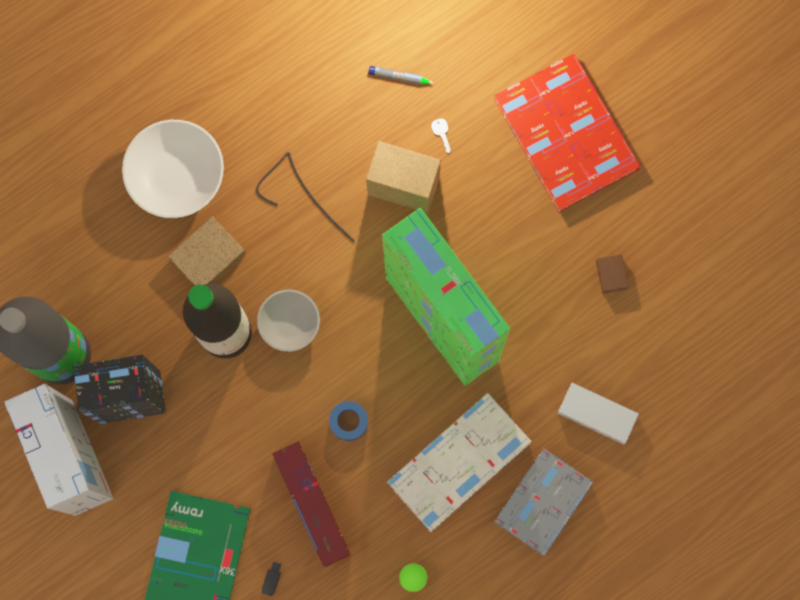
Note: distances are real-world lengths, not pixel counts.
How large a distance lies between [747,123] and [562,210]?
1.005ft

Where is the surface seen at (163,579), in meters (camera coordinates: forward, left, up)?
(2.415, 0.334, -0.395)

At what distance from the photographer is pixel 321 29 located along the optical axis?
2.568 meters

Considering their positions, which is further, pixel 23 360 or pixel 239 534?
pixel 239 534

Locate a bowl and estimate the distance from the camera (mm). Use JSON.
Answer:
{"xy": [288, 320], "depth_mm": 2486}

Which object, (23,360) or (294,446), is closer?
(23,360)

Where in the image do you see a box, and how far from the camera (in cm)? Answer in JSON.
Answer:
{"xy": [459, 462], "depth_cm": 241.2}

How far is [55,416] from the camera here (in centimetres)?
227.6

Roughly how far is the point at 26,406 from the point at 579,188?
84.9 centimetres

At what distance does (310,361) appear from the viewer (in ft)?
8.133

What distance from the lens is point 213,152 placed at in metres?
2.508

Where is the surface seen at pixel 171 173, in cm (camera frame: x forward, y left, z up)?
(252.7, 33.8, 18.7)

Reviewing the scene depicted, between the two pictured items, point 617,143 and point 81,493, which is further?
point 617,143

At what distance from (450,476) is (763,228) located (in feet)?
1.936

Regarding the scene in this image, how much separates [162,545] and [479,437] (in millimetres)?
475

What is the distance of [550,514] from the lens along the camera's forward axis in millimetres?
2413

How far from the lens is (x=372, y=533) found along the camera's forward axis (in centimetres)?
243.4

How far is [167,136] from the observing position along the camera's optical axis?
8.276 ft

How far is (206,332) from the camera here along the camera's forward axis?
7.496ft
